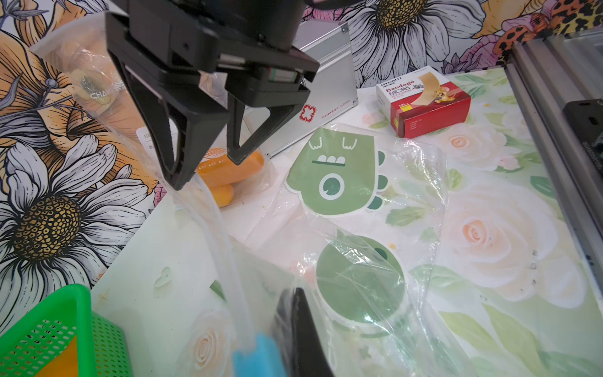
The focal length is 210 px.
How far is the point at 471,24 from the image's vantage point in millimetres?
445

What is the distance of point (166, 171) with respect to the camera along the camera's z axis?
5.86 inches

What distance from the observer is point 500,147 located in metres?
0.313

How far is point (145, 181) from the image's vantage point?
511 millimetres

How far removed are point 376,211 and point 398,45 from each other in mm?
422

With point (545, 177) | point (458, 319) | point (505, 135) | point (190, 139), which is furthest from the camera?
point (505, 135)

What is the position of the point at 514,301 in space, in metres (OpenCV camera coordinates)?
(0.216, 0.110, 0.208)

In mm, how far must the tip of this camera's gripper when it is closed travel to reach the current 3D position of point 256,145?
124

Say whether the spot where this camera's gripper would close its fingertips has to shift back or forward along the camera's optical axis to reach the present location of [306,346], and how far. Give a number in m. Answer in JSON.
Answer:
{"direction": "back", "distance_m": 0.031}

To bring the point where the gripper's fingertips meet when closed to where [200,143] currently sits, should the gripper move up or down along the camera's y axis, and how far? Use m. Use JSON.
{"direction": "up", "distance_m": 0.070}

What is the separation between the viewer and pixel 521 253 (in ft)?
0.753

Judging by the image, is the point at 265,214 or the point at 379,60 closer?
the point at 265,214

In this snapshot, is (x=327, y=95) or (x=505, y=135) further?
(x=327, y=95)

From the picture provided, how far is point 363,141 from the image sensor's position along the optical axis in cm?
33.9

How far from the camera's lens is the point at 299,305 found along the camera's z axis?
82mm

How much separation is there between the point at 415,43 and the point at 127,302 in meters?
0.779

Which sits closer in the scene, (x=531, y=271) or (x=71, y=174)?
(x=531, y=271)

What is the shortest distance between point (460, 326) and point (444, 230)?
10.0cm

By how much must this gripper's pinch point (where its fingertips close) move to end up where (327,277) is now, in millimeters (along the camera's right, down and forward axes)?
(43, 68, 188)

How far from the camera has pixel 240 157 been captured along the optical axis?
0.195 metres

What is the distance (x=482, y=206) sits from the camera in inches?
10.71

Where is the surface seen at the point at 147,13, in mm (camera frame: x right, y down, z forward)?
(-65, -69, 92)

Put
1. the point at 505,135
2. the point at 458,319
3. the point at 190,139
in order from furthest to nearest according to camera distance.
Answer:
1. the point at 505,135
2. the point at 458,319
3. the point at 190,139

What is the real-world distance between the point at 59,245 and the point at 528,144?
78.3cm

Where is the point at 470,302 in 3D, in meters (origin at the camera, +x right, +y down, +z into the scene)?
(0.182, 0.116, 0.219)

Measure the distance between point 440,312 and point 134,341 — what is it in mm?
421

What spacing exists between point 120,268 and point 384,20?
2.504ft
